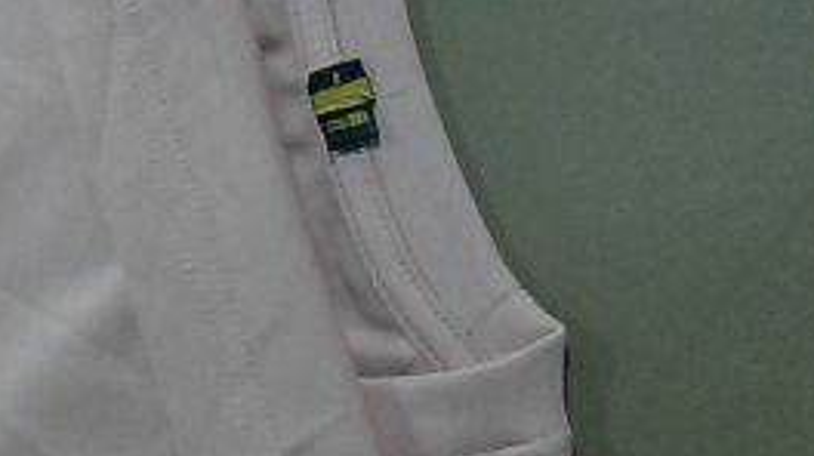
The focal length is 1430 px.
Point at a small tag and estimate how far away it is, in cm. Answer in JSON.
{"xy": [337, 90], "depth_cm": 28.2}
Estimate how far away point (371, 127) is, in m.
0.28
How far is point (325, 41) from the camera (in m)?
0.28
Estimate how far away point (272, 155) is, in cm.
28.0
